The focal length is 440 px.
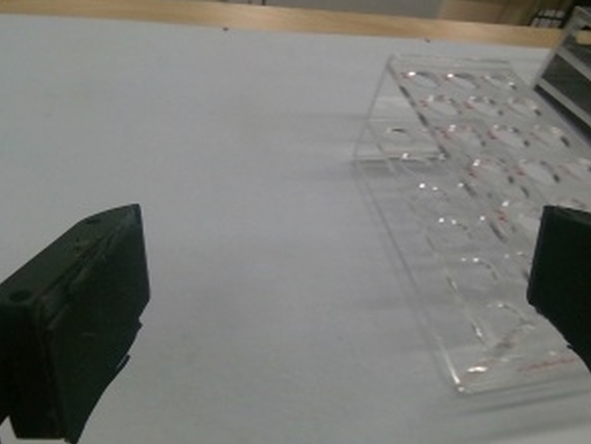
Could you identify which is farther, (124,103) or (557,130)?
(124,103)

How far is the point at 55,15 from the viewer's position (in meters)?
0.378

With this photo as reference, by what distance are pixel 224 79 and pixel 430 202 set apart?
0.173 meters

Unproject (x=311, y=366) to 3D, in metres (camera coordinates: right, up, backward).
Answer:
(0.007, -0.061, -0.185)

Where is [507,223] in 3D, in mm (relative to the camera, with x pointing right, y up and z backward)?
(78, 0, -162)

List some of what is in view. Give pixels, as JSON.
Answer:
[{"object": "clear rack", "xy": [493, 206]}]

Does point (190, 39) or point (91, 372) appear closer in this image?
point (91, 372)

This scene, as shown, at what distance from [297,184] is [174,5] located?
0.961ft

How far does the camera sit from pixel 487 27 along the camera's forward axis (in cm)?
54.3

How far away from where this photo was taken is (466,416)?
0.597ft

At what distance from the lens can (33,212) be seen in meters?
0.213

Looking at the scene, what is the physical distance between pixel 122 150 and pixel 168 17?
227 millimetres

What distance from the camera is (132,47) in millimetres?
330

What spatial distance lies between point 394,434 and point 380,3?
246.9cm

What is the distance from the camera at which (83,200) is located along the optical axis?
0.224 m

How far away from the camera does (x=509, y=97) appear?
22.8 cm

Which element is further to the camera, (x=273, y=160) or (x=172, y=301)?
(x=273, y=160)

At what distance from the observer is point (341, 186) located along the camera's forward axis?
10.43 inches
